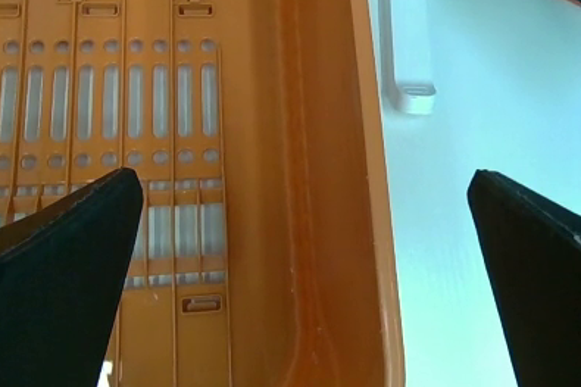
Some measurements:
How far does the hand have to reach forward to get level with the orange basket located at (358, 50)? Answer in a sentence.
Answer: The forward offset of the orange basket located at (358, 50) from the gripper's fingertips along the tool axis is 10.1 cm.
hmm, the orange basket located at (358, 50)... left of my hand or right? Answer in a sentence.
Answer: To line up with the orange basket located at (358, 50), the gripper must shift right.
